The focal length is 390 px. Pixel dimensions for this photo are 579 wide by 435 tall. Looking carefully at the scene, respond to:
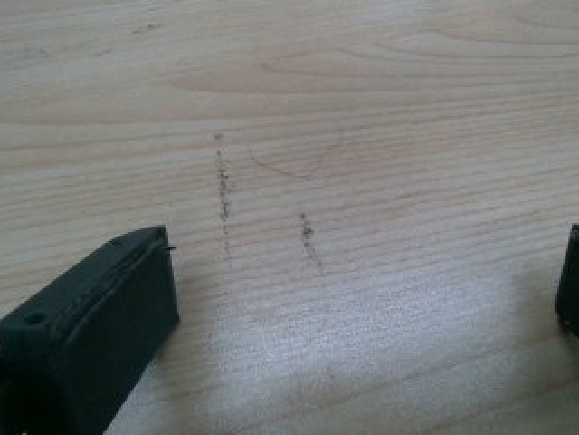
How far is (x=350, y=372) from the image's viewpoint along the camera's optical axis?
0.293 ft

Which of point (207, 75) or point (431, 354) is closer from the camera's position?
point (431, 354)

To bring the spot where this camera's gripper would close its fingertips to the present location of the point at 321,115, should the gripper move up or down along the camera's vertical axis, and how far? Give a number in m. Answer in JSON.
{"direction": "up", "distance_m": 0.040}

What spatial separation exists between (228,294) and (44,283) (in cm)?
4.8

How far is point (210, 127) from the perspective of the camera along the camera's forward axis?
12.4cm

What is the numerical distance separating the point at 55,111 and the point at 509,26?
0.516 feet

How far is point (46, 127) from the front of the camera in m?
0.129

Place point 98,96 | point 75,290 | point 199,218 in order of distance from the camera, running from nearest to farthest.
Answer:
point 75,290 < point 199,218 < point 98,96

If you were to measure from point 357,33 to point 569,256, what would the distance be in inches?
4.00

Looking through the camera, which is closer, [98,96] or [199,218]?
[199,218]

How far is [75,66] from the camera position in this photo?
14.0cm

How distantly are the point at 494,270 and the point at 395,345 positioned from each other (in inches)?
1.28

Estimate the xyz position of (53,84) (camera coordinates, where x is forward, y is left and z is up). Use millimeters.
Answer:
(137, 78, 44)

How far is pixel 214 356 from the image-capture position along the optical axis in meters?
0.094

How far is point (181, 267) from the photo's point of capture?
0.343 feet

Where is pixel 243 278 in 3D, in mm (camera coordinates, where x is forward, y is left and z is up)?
(102, 11, -15)

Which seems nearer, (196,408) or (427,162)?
(196,408)

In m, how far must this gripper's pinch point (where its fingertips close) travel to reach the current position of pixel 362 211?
0.011

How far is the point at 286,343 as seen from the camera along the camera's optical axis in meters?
0.093

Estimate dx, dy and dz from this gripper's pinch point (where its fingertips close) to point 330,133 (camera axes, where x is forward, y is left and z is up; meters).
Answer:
(0.007, 0.007, 0.033)

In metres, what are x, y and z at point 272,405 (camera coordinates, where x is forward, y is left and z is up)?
(0.088, 0.004, -0.042)

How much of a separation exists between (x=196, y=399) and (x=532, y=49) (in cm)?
14.9

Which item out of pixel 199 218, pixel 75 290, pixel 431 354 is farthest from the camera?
pixel 199 218

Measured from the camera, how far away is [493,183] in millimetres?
107

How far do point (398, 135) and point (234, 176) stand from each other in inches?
2.00

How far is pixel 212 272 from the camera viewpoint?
10.3cm

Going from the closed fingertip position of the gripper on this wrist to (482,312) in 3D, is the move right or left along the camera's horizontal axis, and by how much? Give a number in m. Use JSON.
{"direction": "right", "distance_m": 0.027}
